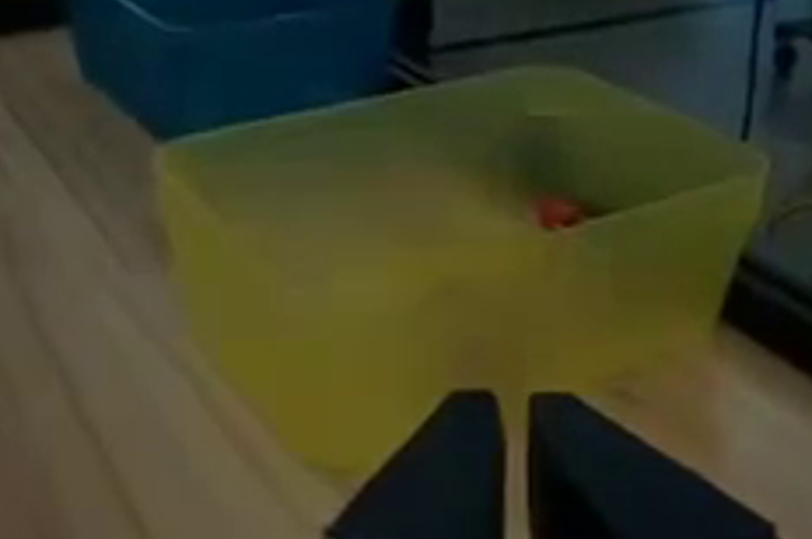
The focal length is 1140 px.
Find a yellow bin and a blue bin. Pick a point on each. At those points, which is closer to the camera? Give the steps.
Yellow bin: pixel (383, 204), depth ~ 43.9 cm
Blue bin: pixel (215, 64), depth ~ 52.6 cm
Depths: 43.9 < 52.6
Closer: yellow bin
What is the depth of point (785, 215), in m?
2.278
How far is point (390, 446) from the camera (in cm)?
33.9
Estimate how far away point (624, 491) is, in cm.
8.2
